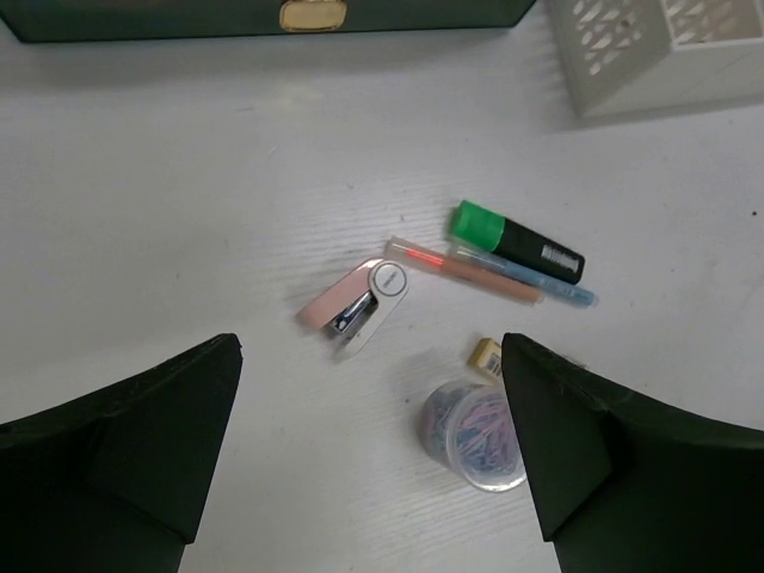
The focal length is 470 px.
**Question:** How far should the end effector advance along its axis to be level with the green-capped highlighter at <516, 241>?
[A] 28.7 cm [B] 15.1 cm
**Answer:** B

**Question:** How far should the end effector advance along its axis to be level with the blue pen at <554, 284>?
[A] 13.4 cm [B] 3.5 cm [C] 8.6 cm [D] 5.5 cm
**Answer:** A

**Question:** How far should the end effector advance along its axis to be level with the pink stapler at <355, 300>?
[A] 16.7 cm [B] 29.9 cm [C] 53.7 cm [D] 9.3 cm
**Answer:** D

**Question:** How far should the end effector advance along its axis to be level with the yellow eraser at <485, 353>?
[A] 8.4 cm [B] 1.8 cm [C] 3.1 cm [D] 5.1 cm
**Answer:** A

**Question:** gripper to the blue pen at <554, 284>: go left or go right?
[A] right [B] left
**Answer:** A

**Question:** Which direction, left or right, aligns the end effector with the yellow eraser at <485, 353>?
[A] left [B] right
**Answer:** B

